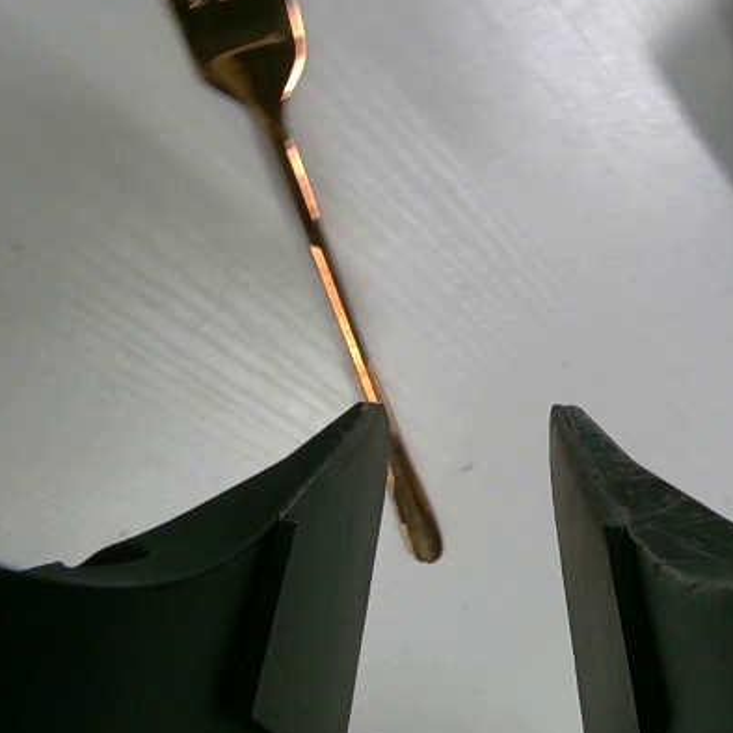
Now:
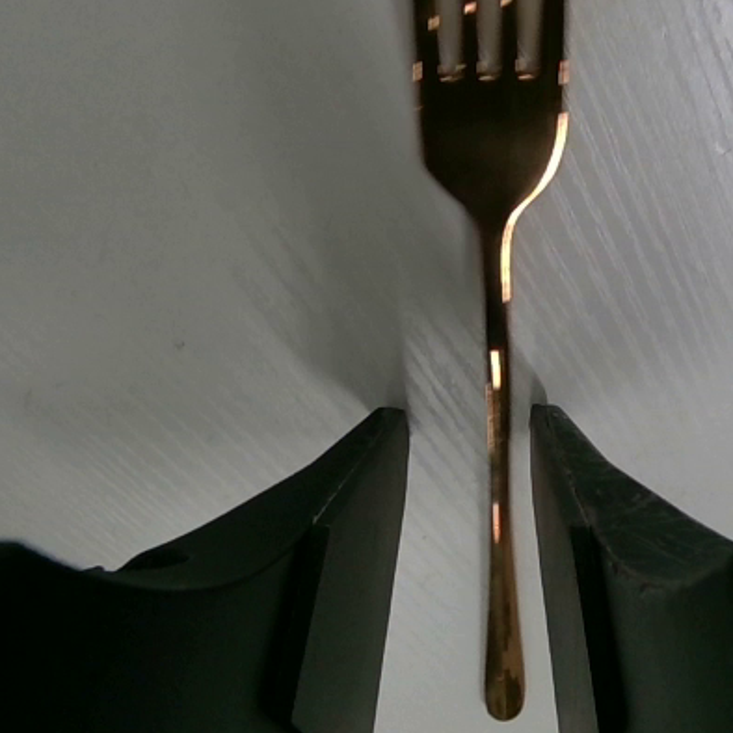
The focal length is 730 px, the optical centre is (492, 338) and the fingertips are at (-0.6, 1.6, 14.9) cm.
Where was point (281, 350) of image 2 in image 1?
[113, 238]
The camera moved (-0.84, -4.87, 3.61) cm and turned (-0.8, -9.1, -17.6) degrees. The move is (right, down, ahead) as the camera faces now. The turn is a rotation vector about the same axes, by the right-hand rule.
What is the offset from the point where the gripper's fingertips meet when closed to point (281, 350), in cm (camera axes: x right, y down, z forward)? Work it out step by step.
In image 1: (113, 238)
Lens distortion: small
Corrected for the turn = (113, 238) rotated by (0.8, 9.1, 17.6) degrees = (293, 148)
Shift in y = 148 − 350 = -202 px
Pixels from centre = 148 − 338 = -190 px
Depth = (focal length × move down − pixels from centre × move ahead) ÷ shift = (730 × (-4.87) − (-190) × 3.61) ÷ (-202) = (-3555.1 − (-685.9)) ÷ (-202) = -2869.2 ÷ (-202) = 14.2 cm
Right of the camera = (x − centre x) × depth ÷ focal length = (281 − 492) × 14.2 ÷ 730 = -4.1 cm
Down from the camera = (y − centre y) × depth ÷ focal length = (350 − 338) × 14.2 ÷ 730 = 0.2 cm
Offset = (right, down, depth) − fingertips = (-4.1, 0.2, 14.2) − (-0.6, 1.6, 14.9) = (-3.5, -1.4, -0.7) cm
Would closing now pinch that exact spot? maybe
